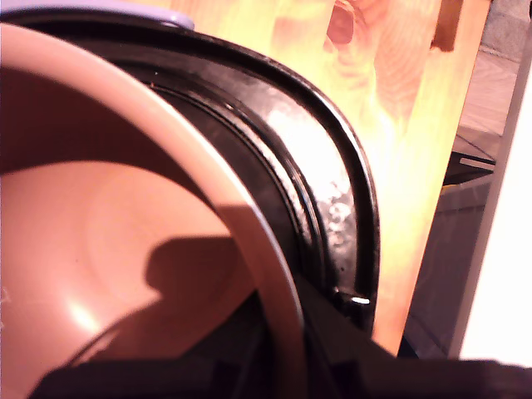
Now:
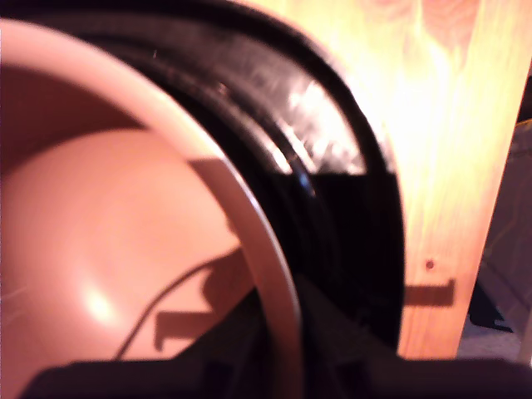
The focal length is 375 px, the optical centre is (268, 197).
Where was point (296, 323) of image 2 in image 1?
on the gripper
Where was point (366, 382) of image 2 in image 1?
on the gripper
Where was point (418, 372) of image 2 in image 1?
on the gripper
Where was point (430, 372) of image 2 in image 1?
on the gripper
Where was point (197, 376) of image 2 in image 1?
on the gripper
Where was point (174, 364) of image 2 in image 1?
on the gripper
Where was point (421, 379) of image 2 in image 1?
on the gripper
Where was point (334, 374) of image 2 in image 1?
on the gripper
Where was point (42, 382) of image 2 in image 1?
on the gripper
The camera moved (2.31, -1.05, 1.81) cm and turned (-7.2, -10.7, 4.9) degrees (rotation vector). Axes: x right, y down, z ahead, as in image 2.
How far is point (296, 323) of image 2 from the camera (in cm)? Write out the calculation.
Match in image 1: it moves with the camera, so can't triangulate
Depth ≈ 9.8 cm
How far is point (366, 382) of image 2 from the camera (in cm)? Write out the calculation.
Match in image 1: it moves with the camera, so can't triangulate
Depth ≈ 5.3 cm
